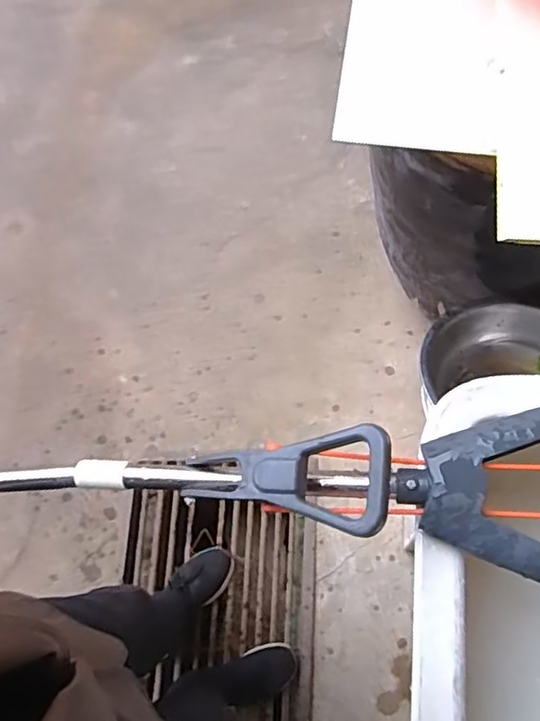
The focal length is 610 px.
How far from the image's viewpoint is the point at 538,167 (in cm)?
63.4

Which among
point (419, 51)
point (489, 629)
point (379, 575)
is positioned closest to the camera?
point (489, 629)

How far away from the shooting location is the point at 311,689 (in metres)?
1.23

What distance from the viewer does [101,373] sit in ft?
5.25

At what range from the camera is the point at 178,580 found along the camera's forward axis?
1.31m

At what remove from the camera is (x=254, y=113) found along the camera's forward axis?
181.7 centimetres

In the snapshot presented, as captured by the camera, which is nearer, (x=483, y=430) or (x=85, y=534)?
(x=483, y=430)

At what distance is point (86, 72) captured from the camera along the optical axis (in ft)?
6.57

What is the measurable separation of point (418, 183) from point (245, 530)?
882mm

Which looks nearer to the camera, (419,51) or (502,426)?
(502,426)

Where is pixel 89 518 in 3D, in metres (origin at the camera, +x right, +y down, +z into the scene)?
(-0.400, 0.373, 1.485)

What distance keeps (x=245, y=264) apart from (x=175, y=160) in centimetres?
40.6

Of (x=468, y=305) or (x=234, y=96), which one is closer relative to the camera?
(x=468, y=305)

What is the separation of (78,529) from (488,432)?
122.0cm

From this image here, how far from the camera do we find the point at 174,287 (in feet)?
5.38

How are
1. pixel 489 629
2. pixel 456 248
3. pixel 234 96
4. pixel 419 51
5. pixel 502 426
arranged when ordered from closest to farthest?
pixel 502 426
pixel 489 629
pixel 419 51
pixel 456 248
pixel 234 96

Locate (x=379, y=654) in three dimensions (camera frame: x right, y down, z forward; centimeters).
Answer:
(23.2, 62.0, 121.2)

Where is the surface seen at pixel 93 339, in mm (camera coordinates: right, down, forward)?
(-422, -43, 1637)

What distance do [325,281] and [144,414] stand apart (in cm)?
54.9

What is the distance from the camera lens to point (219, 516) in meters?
1.40

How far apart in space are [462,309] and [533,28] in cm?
43.5

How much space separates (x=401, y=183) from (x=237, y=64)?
45.71 inches

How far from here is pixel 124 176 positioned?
1.83 meters
